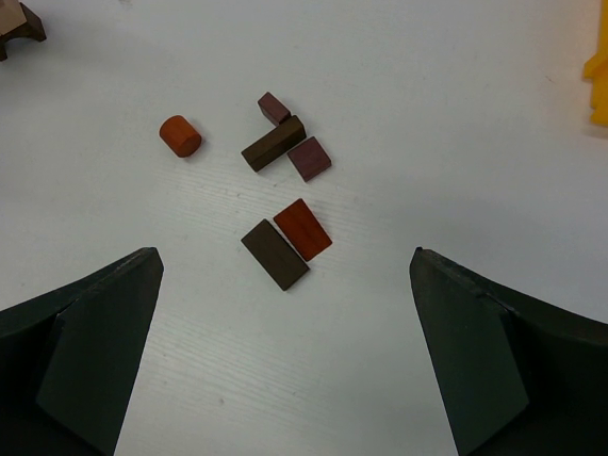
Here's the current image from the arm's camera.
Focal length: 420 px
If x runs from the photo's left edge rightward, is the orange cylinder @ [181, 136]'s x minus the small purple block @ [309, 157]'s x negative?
yes
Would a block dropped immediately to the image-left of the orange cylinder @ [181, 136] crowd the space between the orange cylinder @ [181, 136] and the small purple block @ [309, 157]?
no
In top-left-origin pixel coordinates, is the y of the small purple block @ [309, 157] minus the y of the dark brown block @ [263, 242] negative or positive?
negative
